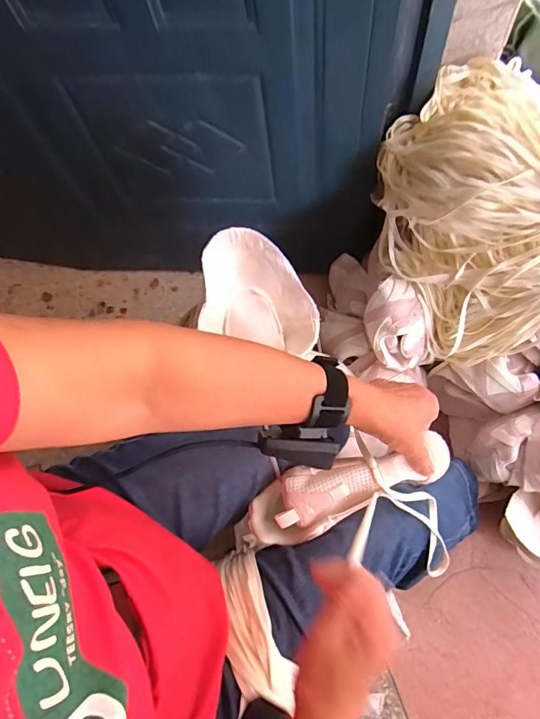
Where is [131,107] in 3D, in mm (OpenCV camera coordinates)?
(-189, -346, 697)

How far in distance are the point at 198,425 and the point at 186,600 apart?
152 mm

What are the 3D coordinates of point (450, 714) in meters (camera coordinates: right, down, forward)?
(0.333, 0.657, 0.676)

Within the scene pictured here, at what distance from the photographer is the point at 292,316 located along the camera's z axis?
2.030 ft

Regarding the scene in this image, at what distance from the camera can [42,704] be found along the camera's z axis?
7.33 inches

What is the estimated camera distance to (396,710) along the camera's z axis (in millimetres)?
688

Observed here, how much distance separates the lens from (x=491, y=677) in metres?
0.69

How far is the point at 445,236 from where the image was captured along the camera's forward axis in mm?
651

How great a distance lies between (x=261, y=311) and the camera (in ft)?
2.00

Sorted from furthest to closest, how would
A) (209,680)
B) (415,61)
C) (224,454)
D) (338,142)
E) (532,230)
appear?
(338,142)
(415,61)
(532,230)
(224,454)
(209,680)

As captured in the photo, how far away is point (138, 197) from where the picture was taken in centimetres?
85.4

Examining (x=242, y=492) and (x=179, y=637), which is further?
(x=242, y=492)

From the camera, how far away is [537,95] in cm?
63.7

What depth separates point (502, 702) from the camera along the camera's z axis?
0.67 metres

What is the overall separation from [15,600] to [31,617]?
0.037 feet

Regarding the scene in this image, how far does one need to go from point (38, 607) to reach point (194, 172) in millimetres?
734

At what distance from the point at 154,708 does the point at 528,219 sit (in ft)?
2.22

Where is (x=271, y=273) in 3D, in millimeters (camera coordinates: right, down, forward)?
(6, -103, 578)

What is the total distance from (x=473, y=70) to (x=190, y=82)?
1.387 ft

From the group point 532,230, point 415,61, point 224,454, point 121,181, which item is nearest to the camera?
point 224,454

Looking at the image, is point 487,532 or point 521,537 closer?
point 521,537

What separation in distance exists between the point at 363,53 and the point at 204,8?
0.21m

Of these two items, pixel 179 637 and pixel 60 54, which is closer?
pixel 179 637
